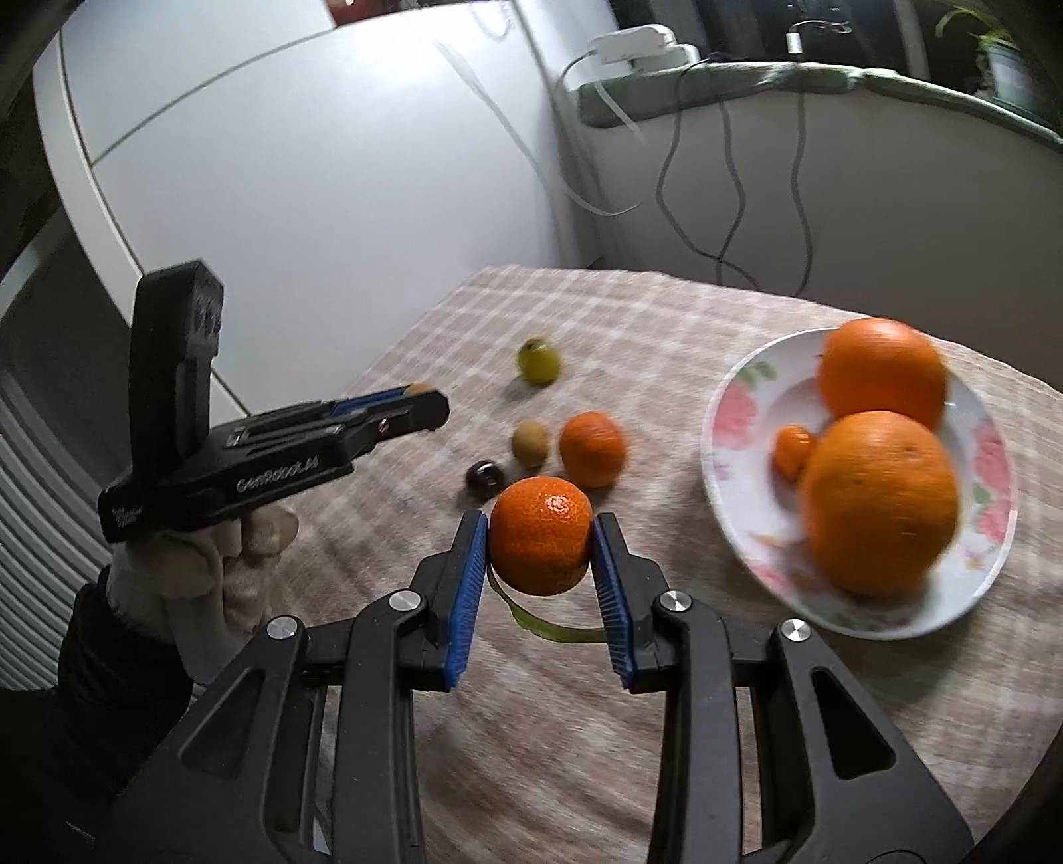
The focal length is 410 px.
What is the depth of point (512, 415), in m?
0.291
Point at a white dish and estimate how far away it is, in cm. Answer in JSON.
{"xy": [769, 391], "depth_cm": 19.8}
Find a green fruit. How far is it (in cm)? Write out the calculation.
Location: (537, 358)
Endpoints: (539, 337), (539, 385)
Size in the image = 385 - 337 = 48 px
Actual size: about 3.5 cm
Distance = focal length * actual size / size in the image = 410 * 3.5 / 48 = 29.9 cm
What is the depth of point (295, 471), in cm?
13.3
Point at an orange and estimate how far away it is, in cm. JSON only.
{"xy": [540, 520], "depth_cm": 11.3}
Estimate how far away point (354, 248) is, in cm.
40.4
